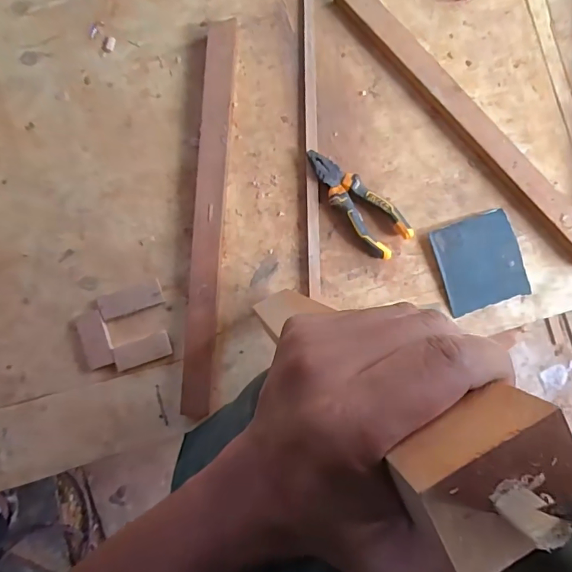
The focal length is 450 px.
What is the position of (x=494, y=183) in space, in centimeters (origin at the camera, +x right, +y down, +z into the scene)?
(25.7, -12.7, 55.0)

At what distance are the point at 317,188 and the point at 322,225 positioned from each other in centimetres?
4.6

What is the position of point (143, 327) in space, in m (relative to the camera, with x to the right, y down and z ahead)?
(-0.171, 0.049, 0.533)

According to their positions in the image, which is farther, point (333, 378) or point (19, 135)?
point (19, 135)

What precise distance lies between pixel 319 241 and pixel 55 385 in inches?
14.22

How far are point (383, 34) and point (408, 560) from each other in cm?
55.5

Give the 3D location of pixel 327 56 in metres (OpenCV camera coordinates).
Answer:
(0.051, -0.285, 0.553)

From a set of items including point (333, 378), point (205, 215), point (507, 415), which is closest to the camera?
point (507, 415)

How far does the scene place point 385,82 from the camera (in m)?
0.554

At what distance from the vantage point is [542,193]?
0.533 meters

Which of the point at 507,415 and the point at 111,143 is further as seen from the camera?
the point at 111,143

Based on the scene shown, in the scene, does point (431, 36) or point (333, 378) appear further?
point (431, 36)

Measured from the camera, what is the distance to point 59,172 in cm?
55.1

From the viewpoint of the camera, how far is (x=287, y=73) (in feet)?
1.814

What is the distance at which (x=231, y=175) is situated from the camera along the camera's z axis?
0.544m

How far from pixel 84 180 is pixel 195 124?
152 millimetres

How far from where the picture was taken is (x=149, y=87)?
1.809 ft

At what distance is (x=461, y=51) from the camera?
0.555 m

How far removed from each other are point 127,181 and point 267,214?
0.176 metres

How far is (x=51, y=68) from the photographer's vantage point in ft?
1.814

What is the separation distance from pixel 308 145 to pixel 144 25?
0.253 meters

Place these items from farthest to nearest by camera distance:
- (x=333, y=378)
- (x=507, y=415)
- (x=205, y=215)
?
(x=205, y=215) > (x=333, y=378) > (x=507, y=415)

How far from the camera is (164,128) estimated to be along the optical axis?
548mm
